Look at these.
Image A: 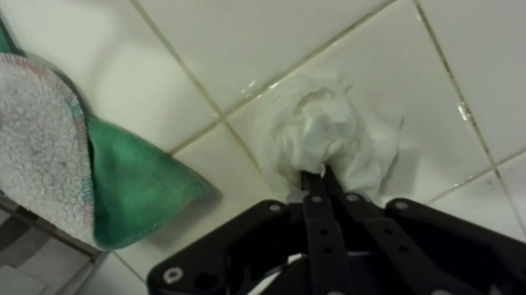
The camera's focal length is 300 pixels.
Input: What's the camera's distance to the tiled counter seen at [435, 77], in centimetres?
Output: 15.6 cm
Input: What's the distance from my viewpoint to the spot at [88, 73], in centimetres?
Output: 15.6 cm
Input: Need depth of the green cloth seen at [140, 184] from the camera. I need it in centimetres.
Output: 15.4 cm
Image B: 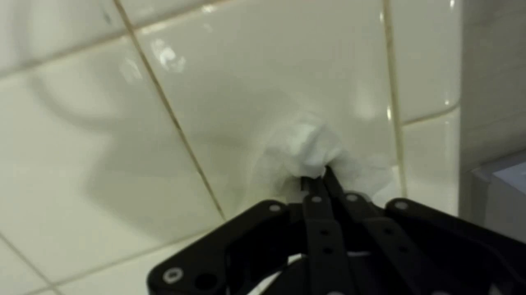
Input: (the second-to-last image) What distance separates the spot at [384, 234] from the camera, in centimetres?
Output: 9.6 cm
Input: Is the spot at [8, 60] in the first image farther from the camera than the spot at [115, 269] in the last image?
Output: no
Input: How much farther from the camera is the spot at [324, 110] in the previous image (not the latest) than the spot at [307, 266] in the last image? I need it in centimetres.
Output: 6.7 cm
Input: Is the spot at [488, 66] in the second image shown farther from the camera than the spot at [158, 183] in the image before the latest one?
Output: yes
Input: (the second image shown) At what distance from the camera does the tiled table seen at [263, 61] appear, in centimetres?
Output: 14.1 cm
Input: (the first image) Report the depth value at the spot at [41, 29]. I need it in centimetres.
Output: 15.0 cm
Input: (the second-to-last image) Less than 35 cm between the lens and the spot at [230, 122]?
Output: yes
